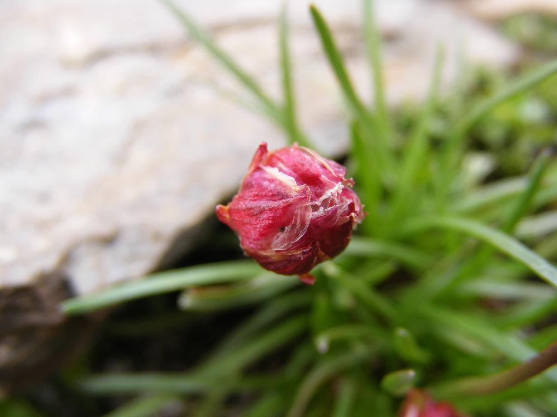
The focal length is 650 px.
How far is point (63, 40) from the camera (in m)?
0.111
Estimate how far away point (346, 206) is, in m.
0.058
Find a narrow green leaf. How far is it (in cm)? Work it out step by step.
Pixel: (162, 285)
Edges: (60, 307), (257, 265)
Apparent size = sqrt((257 - 60)**2 + (307 - 265)**2) = 201 px
Real size ~ 2.5 cm
Distance from the camera = focal length * real size / apparent size = 650 * 2.5 / 201 = 8.1 cm
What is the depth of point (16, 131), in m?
0.097
